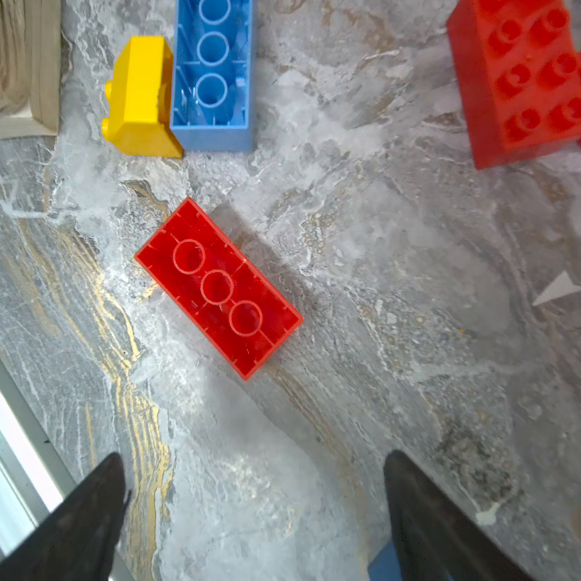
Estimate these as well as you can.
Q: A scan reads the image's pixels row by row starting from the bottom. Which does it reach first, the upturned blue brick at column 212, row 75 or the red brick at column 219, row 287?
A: The red brick
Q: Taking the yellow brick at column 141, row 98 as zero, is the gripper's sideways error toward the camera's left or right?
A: Right
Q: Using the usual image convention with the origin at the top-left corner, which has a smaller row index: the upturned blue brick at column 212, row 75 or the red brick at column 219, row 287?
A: The upturned blue brick
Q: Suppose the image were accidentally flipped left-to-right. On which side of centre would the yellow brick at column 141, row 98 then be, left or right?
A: Right
